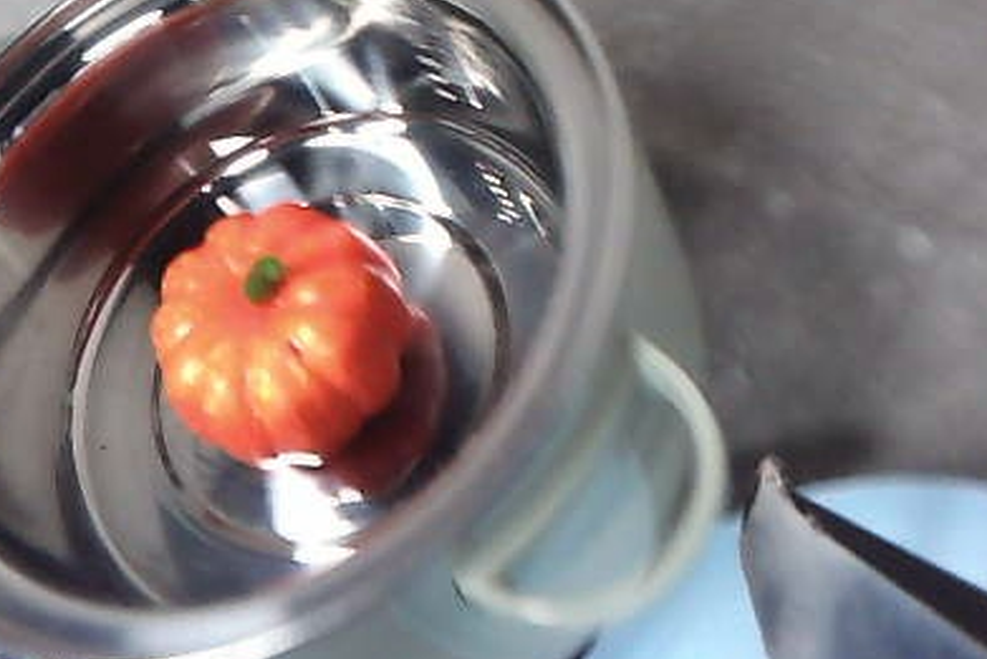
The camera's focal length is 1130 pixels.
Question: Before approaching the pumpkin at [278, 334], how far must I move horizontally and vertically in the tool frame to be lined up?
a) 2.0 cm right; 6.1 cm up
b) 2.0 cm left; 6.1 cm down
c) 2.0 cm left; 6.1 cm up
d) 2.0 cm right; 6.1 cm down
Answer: b

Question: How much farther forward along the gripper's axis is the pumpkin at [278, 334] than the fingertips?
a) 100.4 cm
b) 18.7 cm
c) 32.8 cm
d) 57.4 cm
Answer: b

